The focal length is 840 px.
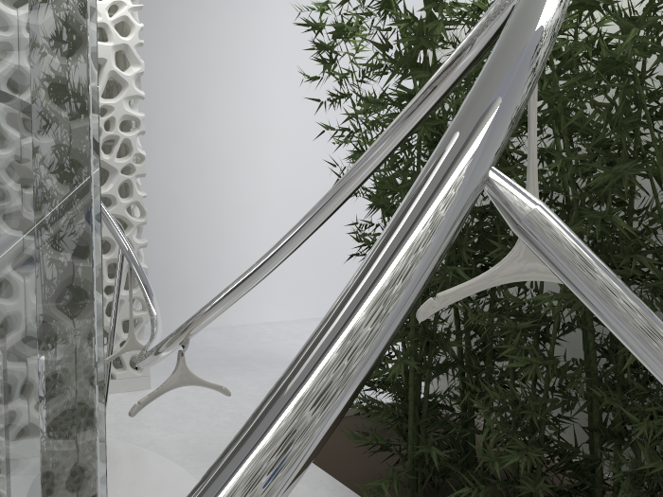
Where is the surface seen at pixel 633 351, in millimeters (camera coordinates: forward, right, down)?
(744, 266, 91)

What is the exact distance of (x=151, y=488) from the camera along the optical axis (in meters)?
3.91

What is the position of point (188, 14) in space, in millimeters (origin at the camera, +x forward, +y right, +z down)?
(8539, -1473, -2401)

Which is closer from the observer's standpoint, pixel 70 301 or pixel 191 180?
pixel 70 301

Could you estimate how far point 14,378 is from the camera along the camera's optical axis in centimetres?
145

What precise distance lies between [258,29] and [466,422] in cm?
569

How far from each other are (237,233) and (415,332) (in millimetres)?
5007

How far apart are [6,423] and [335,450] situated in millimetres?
3762

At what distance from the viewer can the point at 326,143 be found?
9.35m

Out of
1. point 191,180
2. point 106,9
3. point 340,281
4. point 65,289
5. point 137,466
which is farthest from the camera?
point 340,281

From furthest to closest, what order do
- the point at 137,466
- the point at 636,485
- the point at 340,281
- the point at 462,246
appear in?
1. the point at 340,281
2. the point at 137,466
3. the point at 462,246
4. the point at 636,485

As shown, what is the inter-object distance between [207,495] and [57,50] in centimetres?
105

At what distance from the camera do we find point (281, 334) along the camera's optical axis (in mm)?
8458

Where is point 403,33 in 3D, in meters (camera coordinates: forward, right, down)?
(4.47, 0.38, -1.16)

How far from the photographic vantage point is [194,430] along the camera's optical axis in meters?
5.30

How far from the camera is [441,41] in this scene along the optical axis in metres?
4.25

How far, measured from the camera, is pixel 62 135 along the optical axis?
145cm

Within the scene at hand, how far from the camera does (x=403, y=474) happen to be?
164 inches

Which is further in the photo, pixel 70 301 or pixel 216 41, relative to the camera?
pixel 216 41

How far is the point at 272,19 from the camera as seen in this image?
353 inches

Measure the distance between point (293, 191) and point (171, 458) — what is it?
4811 millimetres

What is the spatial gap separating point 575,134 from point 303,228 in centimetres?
172
